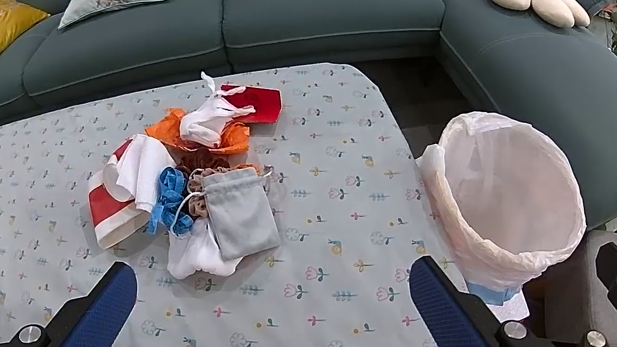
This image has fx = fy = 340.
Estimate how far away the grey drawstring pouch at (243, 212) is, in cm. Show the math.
Real span ≈ 9.5 cm
Edge pixels: (233, 169), (254, 253)
Apparent span = √((254 - 233)² + (253 - 169)²) = 87 px
Distance = focal length · real span / apparent span = 340 · 9.5 / 87 = 37.1 cm
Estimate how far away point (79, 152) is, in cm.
49.8
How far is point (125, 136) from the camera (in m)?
0.51
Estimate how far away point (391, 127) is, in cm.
47.0
